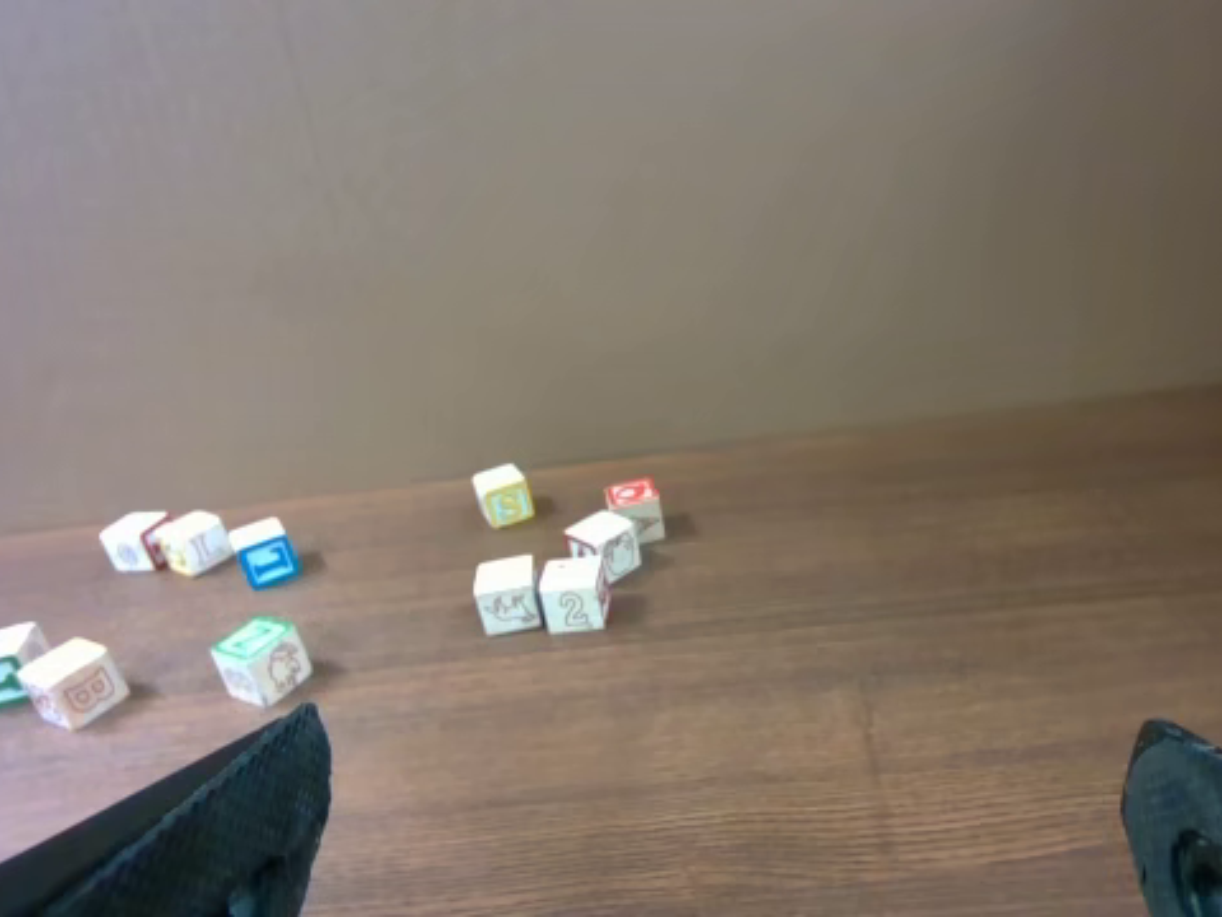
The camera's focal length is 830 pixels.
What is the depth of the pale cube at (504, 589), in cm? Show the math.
Actual span ≈ 4.0 cm
Opposite edges: (501, 560), (511, 634)
Span in the image = √((511 − 501)² + (634 − 560)²) = 75 px
Distance from the camera = focal length × actual span ÷ span in the image = 830 × 4.0 ÷ 75 = 44.3 cm
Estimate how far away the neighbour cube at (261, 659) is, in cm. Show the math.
Actual span ≈ 4.3 cm
Opposite edges: (244, 624), (282, 699)
Span in the image = √((282 − 244)² + (699 − 624)²) = 84 px
Distance from the camera = focal length × actual span ÷ span in the image = 830 × 4.3 ÷ 84 = 42.5 cm
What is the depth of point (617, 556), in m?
0.479
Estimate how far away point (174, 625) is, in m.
0.492
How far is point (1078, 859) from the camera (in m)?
0.289
